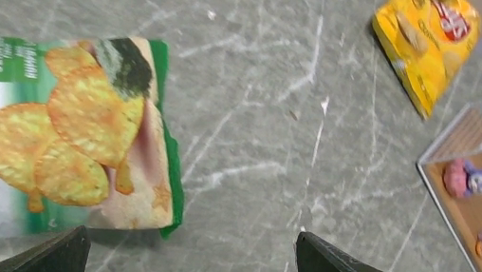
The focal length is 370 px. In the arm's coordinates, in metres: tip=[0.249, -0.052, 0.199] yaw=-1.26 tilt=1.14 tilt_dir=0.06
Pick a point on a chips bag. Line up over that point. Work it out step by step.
Chips bag: at (36, 143)
Spot straight below the gripper: (92, 249)
Gap right in the image: about -0.056 m
Gap up in the image: about 0.059 m
Image right, in the arm's axes = (cos(yaw), sin(yaw)) = (cos(-1.26), sin(-1.26)) = (0.306, -0.952)
Image up, in the arm's axes = (-sin(yaw), cos(yaw)) = (0.952, 0.306)
Move = gap right * image right + gap up * image up = -0.056 * (0.306, -0.952) + 0.059 * (0.952, 0.306) = (0.039, 0.071) m
Goal = tip + move = (0.249, -0.052) + (0.039, 0.071) = (0.288, 0.019) m
Distance to move = sqrt(0.039^2 + 0.071^2) = 0.081 m
Lined up to begin with (within 0.02 m)? 0.081 >= 0.02, so no
